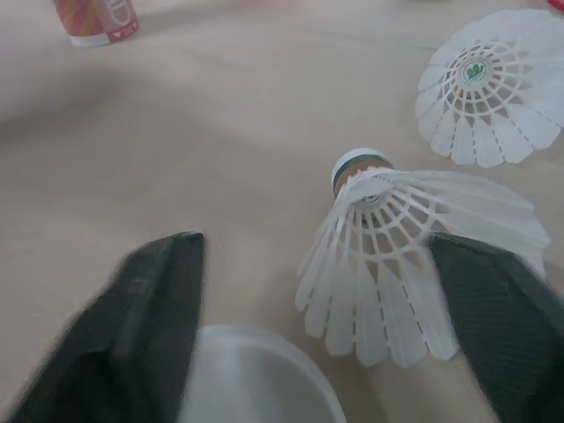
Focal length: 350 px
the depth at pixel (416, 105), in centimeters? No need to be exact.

19 centimeters

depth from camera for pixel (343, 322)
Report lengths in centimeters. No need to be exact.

11 centimeters

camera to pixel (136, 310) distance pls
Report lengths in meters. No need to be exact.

0.06 meters

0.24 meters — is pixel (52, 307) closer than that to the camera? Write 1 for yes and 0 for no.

1

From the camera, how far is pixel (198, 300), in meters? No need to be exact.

0.09 meters

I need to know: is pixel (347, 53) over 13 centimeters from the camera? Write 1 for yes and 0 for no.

1

